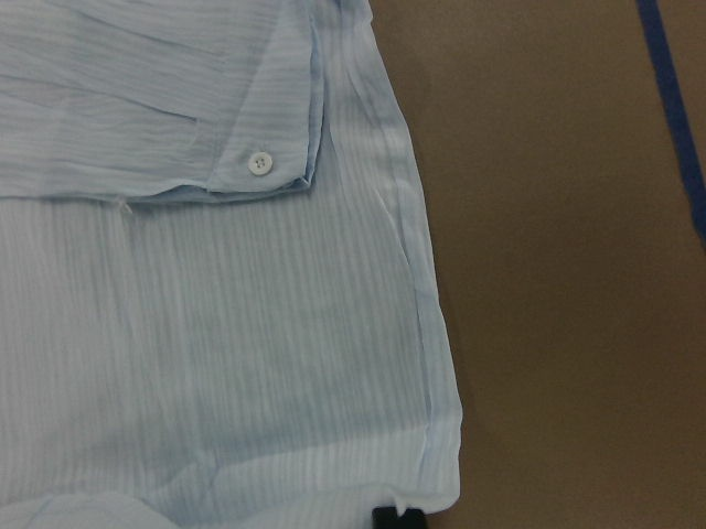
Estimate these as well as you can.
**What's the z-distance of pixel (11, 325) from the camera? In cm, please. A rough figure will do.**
Close to 27 centimeters.

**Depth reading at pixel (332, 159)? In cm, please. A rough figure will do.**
Somewhere near 26 centimeters.

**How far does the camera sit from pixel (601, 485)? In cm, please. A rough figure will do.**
Pixel (601, 485) sits about 24 centimeters away.

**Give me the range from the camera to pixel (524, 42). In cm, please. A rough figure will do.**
Roughly 26 centimeters.

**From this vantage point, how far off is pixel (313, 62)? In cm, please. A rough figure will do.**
26 centimeters.

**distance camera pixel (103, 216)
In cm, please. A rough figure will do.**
Around 27 centimeters.

